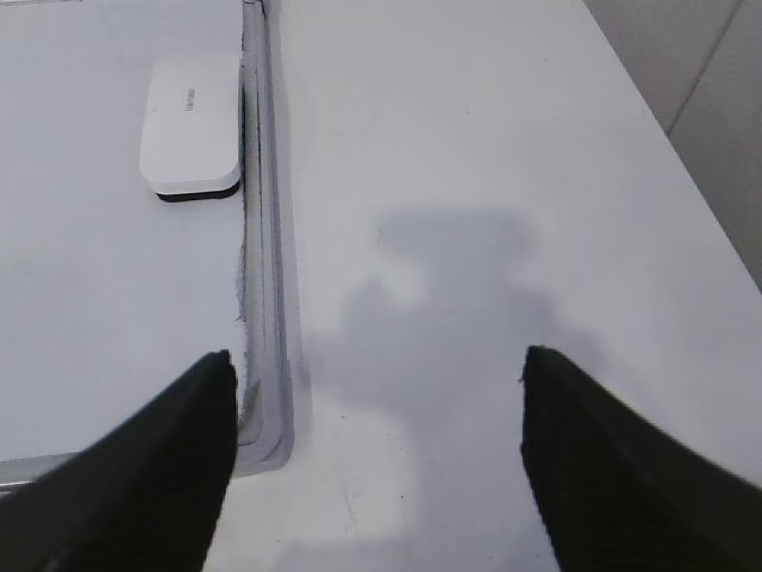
Q1. The white eraser less wide than 30 millimeters?
[A] No
[B] Yes
A1. A

Q2. How far into the scene is the white eraser, counting from the camera?
[A] 383 millimeters
[B] 200 millimeters
[C] 105 millimeters
[D] 732 millimeters
A2. A

